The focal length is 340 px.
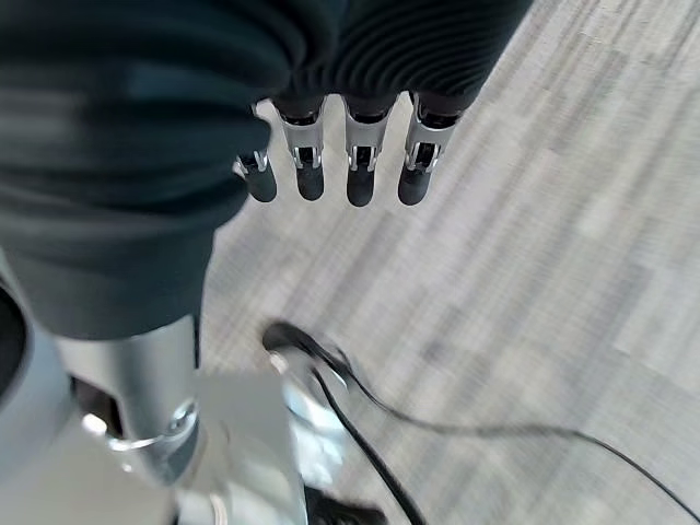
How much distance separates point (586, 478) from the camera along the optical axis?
0.568 m

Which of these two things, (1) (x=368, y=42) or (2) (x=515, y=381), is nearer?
(1) (x=368, y=42)

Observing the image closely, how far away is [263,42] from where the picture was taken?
5.2cm

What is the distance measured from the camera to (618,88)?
607mm

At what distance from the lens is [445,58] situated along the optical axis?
7.2 centimetres

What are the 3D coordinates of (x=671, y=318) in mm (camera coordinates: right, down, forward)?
(564, 68, 572)

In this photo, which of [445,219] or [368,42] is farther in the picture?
[445,219]

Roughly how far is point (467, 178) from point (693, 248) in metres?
0.392

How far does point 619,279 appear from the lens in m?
0.584

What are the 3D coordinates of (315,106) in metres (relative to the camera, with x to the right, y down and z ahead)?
(-0.005, -0.054, 0.109)

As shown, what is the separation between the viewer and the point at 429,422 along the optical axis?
593mm

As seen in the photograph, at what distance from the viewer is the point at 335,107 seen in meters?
0.651

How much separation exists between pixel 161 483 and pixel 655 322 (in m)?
0.762

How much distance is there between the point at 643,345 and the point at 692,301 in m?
0.110

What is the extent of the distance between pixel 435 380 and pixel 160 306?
60.2cm

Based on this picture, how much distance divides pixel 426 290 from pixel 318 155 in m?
0.484

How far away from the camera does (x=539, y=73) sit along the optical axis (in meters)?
0.623

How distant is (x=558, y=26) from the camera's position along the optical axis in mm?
628

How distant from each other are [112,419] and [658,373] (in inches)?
30.85

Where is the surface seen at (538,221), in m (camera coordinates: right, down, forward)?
(0.357, -0.099, 0.601)

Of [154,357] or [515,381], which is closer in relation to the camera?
[154,357]
